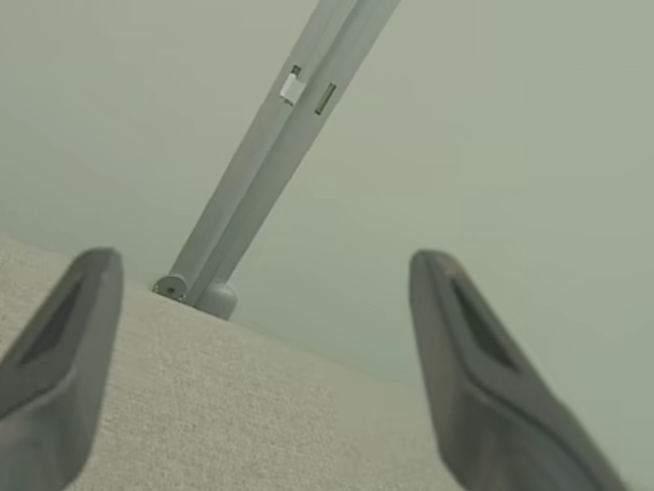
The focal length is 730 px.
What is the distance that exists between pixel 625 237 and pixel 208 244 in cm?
50.1

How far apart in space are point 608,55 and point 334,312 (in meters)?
0.411

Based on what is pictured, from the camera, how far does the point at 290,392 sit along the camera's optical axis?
45.3 centimetres

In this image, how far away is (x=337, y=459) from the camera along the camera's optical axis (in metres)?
0.413

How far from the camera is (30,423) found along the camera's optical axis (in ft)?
0.240

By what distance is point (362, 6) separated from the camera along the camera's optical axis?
2.342 ft

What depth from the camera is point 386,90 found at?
763mm

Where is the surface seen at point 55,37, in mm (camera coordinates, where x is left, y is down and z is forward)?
(254, -196, 649)

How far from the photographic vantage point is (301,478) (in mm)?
376

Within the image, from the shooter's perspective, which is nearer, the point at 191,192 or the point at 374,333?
the point at 191,192

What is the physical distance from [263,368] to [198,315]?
0.062 metres

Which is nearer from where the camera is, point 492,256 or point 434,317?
point 434,317

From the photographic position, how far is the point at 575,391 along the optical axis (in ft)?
3.304

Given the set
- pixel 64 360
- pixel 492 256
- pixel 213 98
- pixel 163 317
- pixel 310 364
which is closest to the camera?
pixel 64 360

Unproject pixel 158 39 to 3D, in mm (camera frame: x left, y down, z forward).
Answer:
(161, -198, 673)

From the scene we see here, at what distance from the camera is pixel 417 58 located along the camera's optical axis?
2.472 ft

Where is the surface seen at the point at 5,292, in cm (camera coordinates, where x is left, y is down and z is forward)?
(17.4, 2.5, 37.3)

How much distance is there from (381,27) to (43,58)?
1.090 ft

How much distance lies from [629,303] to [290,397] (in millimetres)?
652

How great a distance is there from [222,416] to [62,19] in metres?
0.439

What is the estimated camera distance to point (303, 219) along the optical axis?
2.654 ft

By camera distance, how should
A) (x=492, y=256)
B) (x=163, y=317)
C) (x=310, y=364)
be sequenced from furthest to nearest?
(x=492, y=256) > (x=310, y=364) > (x=163, y=317)

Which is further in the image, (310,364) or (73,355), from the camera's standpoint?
(310,364)
